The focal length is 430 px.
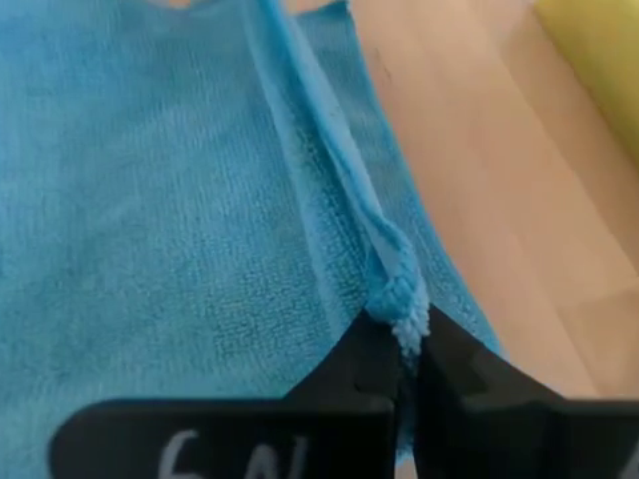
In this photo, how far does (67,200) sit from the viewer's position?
156 mm

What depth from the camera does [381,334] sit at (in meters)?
0.08

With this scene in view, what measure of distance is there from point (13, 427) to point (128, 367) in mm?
29

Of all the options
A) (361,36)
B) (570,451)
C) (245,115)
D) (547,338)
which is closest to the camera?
(570,451)

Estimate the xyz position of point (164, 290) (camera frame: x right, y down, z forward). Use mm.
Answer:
(-49, 16, 143)

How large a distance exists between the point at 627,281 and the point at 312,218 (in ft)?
0.44

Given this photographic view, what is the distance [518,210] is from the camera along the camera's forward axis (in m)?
0.18

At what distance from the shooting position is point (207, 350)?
0.13 m

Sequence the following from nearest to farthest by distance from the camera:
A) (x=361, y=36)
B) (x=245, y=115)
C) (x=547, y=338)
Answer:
1. (x=547, y=338)
2. (x=245, y=115)
3. (x=361, y=36)

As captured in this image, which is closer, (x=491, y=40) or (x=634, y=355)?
(x=634, y=355)

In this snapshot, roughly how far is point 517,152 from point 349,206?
103 mm

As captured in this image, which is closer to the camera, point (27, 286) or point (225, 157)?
point (27, 286)

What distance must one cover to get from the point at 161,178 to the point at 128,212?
0.056 ft

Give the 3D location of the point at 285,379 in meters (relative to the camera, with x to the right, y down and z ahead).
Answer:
(-0.010, 0.041, 0.129)

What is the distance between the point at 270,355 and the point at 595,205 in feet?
0.53

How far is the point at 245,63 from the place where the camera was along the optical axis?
0.627 ft

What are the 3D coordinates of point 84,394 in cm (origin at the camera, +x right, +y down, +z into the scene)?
(-6.5, 4.3, 12.6)

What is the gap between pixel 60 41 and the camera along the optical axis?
0.613 feet

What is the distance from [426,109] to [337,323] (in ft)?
0.41

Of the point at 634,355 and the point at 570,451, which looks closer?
the point at 570,451

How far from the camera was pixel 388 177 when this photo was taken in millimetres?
170

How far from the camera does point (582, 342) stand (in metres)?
0.15

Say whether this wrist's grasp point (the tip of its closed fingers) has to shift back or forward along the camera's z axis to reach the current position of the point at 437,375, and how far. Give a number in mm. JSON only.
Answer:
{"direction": "back", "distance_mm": 43}

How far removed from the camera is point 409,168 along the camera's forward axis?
0.18 metres

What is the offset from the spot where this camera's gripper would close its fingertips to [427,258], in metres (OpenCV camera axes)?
(0.018, -0.012, 0.044)

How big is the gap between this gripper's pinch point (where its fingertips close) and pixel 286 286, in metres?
0.05

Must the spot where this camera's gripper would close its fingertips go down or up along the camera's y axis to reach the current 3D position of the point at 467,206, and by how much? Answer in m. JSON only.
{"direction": "up", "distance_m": 0.032}
